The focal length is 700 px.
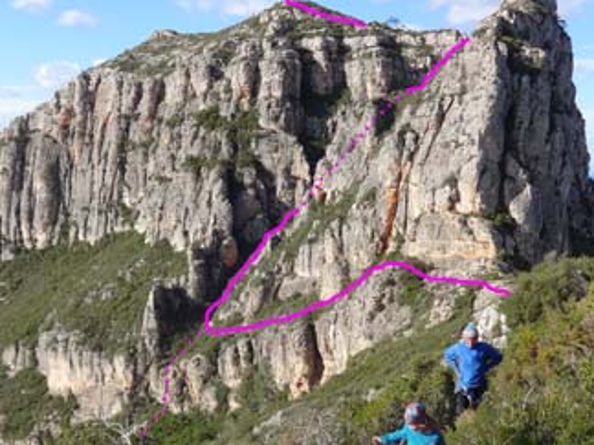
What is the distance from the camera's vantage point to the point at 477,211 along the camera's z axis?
5816 centimetres

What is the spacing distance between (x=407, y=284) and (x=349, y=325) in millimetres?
6308

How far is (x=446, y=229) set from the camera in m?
58.9

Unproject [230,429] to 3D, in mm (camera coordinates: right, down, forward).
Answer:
(-6240, 19320, 63582)

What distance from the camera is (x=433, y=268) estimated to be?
5911cm

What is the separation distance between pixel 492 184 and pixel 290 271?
82.7 ft

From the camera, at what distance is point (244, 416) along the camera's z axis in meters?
65.7

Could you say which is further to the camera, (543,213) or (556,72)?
(556,72)

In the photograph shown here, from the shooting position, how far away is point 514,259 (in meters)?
56.0

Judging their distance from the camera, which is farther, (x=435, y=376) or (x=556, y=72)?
(x=556, y=72)

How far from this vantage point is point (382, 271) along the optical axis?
61.6m

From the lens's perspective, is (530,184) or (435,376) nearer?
(435,376)

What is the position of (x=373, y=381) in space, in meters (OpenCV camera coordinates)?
(4.47, 9.45, 40.81)

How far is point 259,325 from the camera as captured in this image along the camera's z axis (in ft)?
240

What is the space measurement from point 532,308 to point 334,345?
3121 centimetres

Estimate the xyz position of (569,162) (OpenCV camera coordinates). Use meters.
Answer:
(25.25, -5.38, 67.35)

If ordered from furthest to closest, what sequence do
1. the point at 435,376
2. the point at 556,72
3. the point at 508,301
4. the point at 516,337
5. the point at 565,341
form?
the point at 556,72
the point at 508,301
the point at 435,376
the point at 516,337
the point at 565,341

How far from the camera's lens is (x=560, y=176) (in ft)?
213

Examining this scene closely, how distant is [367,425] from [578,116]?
65.9m

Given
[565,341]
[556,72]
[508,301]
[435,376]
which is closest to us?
[565,341]

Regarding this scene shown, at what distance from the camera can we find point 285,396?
66.1 meters

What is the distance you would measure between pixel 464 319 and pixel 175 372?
41.3 metres

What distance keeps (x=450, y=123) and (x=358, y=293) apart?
17100 millimetres
